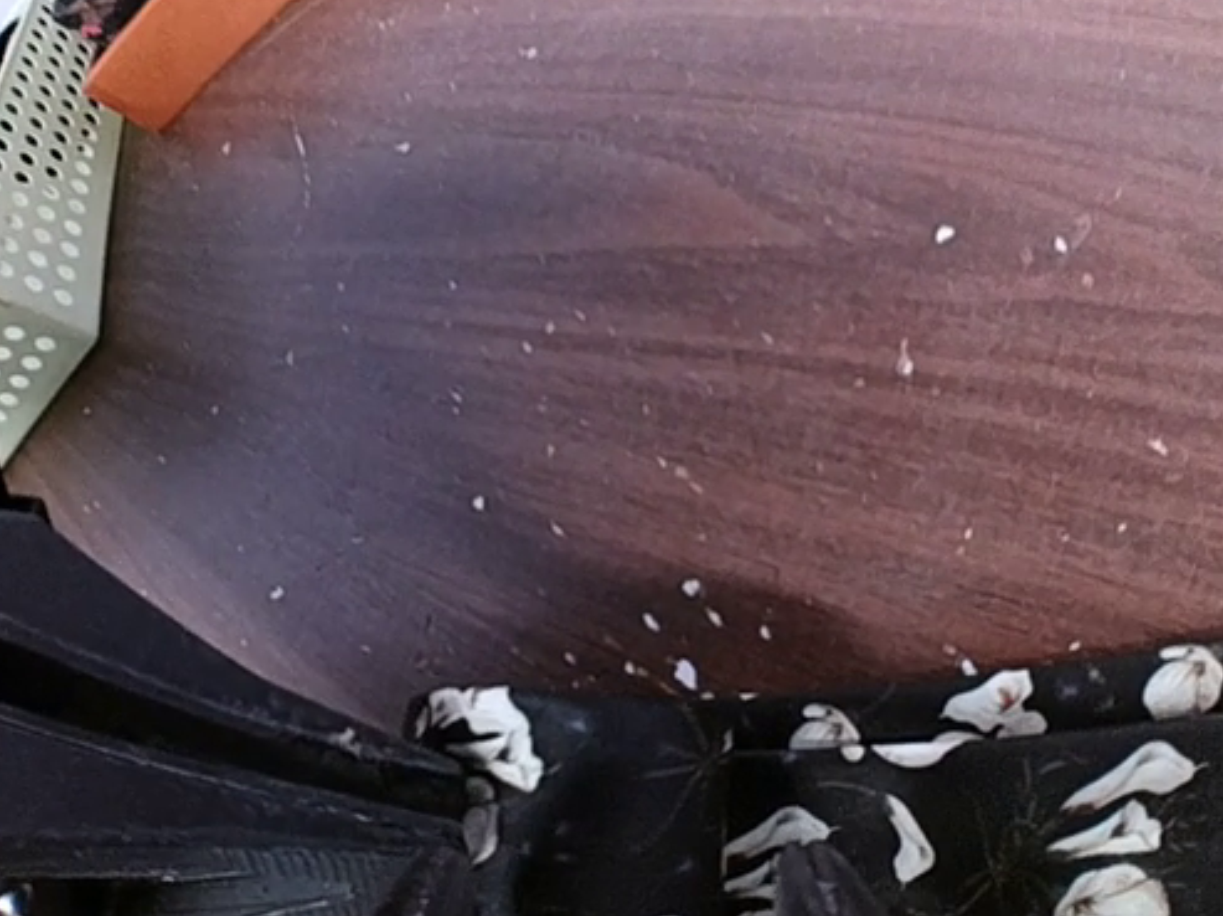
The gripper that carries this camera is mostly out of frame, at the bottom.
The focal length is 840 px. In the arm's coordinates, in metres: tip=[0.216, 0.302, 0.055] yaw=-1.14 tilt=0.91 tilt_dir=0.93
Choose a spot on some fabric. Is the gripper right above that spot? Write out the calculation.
Fabric: at (1134, 842)
Going straight down, the gripper lands at: (677, 871)
Error right in the picture ~ 0.060 m
Error up in the picture ~ -0.002 m
Picture right, in the arm's axes = (cos(yaw), sin(yaw)) = (cos(-1.14), sin(-1.14)) = (0.418, -0.909)
Picture up, in the arm's axes = (-sin(yaw), cos(yaw)) = (0.909, 0.418)
Move = error right * picture right + error up * picture up = 0.060 * (0.418, -0.909) + (-0.002) * (0.909, 0.418) = (0.023, -0.055) m
New position = tip + move = (0.216, 0.302) + (0.023, -0.055) = (0.239, 0.247) m
Length of the move = sqrt(0.023**2 + (-0.055)**2) = 0.060 m
Lined up (within 0.02 m)? 0.060 >= 0.02, so no
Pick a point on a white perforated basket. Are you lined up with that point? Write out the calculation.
White perforated basket: at (16, 234)
Going straight down, the gripper lands at: (677, 871)
Error right in the picture ~ -0.288 m
Error up in the picture ~ 0.206 m
Picture right, in the arm's axes = (cos(yaw), sin(yaw)) = (cos(-1.14), sin(-1.14)) = (0.418, -0.909)
Picture up, in the arm's axes = (-sin(yaw), cos(yaw)) = (0.909, 0.418)
Move = error right * picture right + error up * picture up = -0.288 * (0.418, -0.909) + 0.206 * (0.909, 0.418) = (0.067, 0.348) m
New position = tip + move = (0.216, 0.302) + (0.067, 0.348) = (0.283, 0.650) m
Length of the move = sqrt(0.067**2 + 0.348**2) = 0.354 m
Lined up (within 0.02 m)? 0.354 >= 0.02, so no
